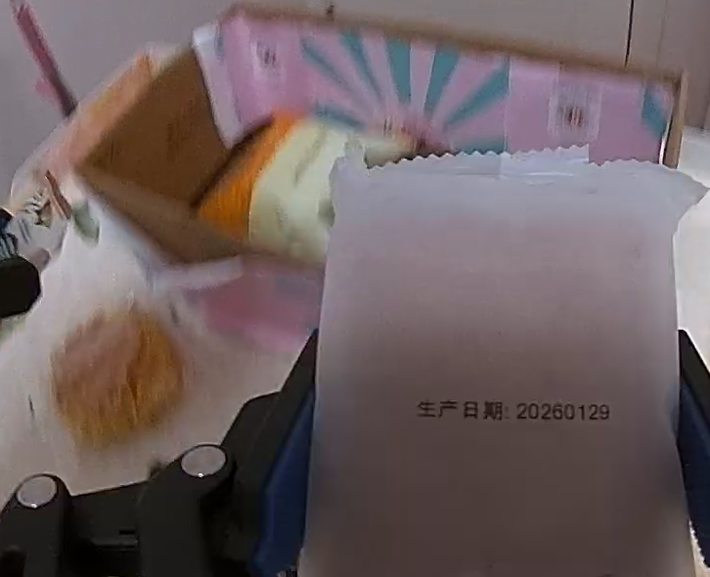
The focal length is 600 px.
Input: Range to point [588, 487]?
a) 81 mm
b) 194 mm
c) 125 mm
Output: a) 81 mm
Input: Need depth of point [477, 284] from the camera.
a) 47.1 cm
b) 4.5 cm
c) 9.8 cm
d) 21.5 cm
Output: c) 9.8 cm
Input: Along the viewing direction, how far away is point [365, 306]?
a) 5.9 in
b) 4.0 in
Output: b) 4.0 in
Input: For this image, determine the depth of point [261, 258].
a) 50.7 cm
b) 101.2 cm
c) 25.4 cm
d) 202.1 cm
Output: c) 25.4 cm
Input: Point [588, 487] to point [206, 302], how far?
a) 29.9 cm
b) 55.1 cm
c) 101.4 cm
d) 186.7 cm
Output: a) 29.9 cm
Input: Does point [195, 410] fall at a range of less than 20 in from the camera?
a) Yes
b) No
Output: a) Yes
